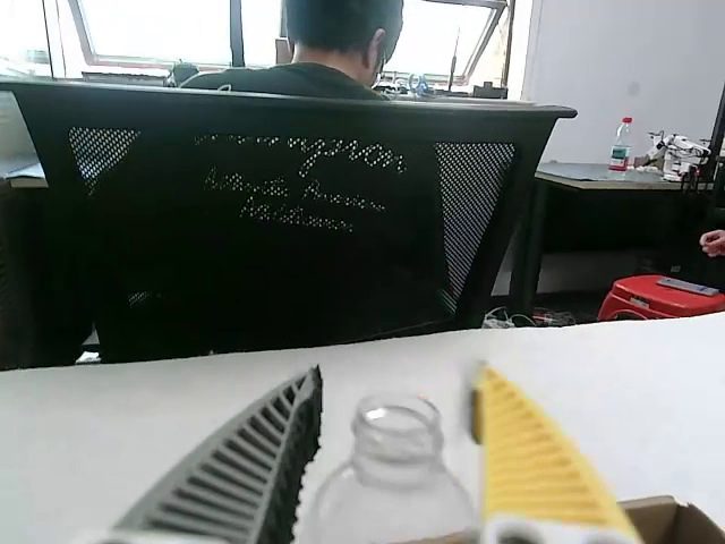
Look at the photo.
> Need depth of the spot at (227,521) from the camera.
From where the picture was taken, the spot at (227,521) is about 0.08 m away.
> How far away from the viewer does the spot at (52,64) sit?
The spot at (52,64) appears at a camera distance of 1.89 m.
> Where along the depth axis is the spot at (672,303), counting from the camera?
From the viewpoint of this photo, the spot at (672,303) is 1.43 m away.
> Distance, the spot at (522,45) to the spot at (227,521)?
Between the spot at (522,45) and the spot at (227,521), the distance is 2.53 m.
> How far is the spot at (522,30) from me, looking through this camera?
Measured from the camera, the spot at (522,30) is 2.25 m away.
> Distance between the spot at (52,64) and the spot at (698,477) please
The real-world distance between the spot at (52,64) and the spot at (698,477) is approximately 2.27 m.
> Tell me whether the spot at (469,228) is closer to the camera than the spot at (698,477).
no
> Report the point-to-point distance between the spot at (672,303) and the spot at (469,228).
The segment joining the spot at (672,303) and the spot at (469,228) has a length of 1.11 m.
